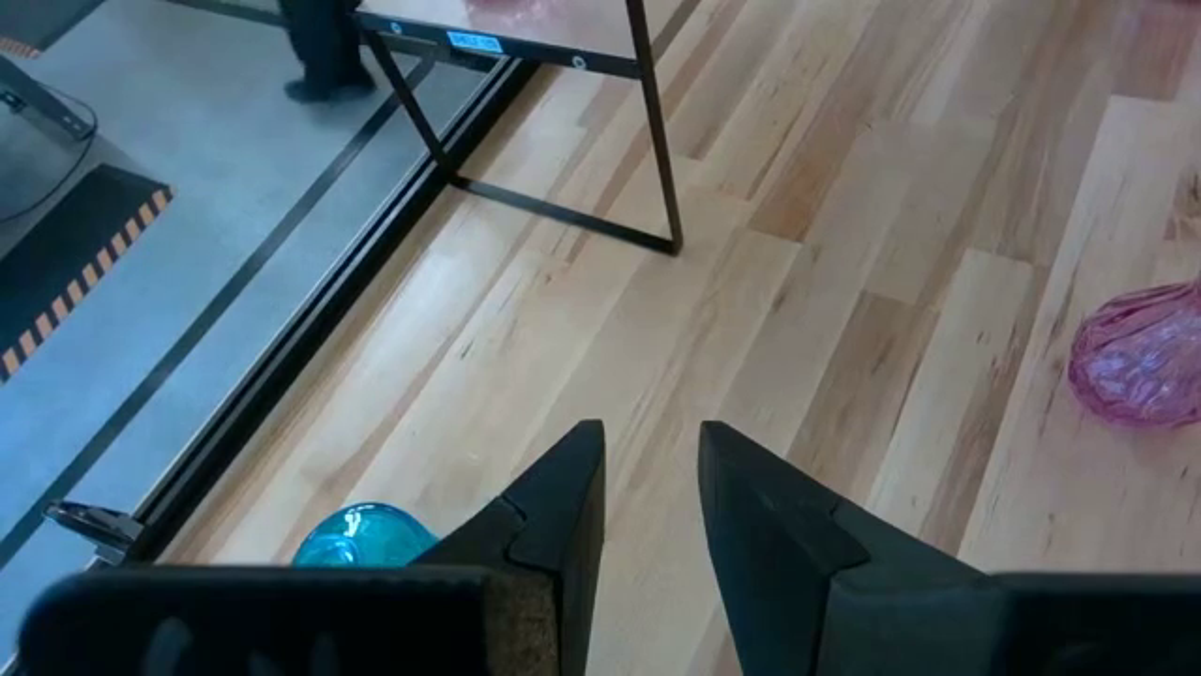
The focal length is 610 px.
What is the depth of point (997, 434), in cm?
30.2
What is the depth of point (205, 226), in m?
1.935
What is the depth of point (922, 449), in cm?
30.7
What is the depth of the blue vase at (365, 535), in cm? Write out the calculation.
Actual size ≈ 5.2 cm
Endpoints: (310, 535), (430, 535)
Apparent size = 430 - 310 = 120 px
Depth = focal length · actual size / apparent size = 610 · 5.2 / 120 = 26.4 cm
